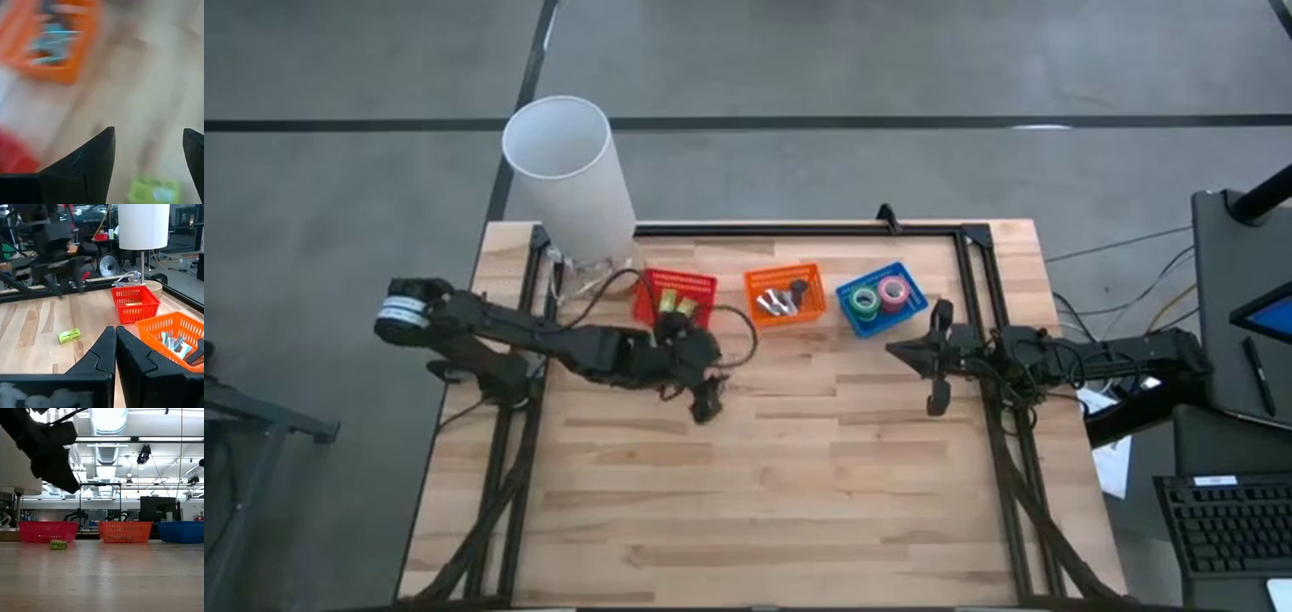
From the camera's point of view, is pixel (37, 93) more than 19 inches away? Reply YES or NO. NO
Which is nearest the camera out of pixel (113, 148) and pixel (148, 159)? pixel (113, 148)
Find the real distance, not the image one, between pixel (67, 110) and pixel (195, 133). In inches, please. 8.2 inches
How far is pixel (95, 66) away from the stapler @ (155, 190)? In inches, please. 8.1 inches
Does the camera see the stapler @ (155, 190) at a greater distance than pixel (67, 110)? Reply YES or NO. NO
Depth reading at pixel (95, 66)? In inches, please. 12.2 inches
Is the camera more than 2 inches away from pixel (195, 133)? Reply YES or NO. YES
